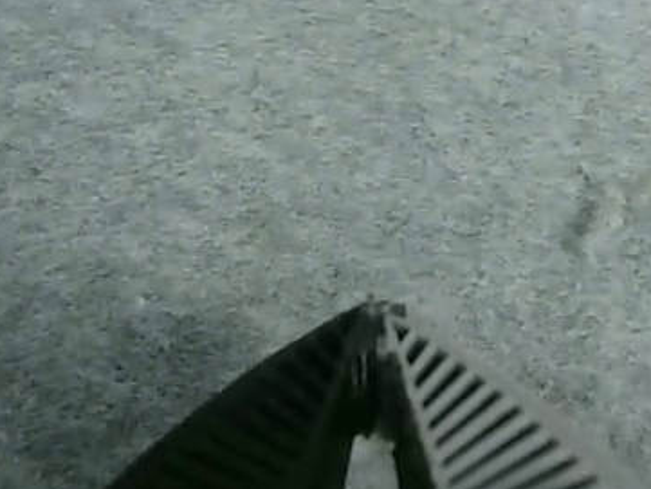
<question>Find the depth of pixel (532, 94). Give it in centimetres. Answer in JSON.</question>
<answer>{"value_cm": 35}</answer>
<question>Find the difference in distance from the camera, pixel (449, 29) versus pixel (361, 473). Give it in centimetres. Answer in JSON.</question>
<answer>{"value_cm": 16}</answer>
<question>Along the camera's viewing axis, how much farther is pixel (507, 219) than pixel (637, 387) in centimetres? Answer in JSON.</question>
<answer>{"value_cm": 5}</answer>
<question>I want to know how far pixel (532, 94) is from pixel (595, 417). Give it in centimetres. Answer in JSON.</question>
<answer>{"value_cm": 16}</answer>
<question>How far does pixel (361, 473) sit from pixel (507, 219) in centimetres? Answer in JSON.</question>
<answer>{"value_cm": 11}</answer>
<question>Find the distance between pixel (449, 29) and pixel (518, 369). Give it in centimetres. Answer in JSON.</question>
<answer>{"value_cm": 19}</answer>
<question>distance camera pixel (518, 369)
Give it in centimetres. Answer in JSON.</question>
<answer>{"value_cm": 25}</answer>
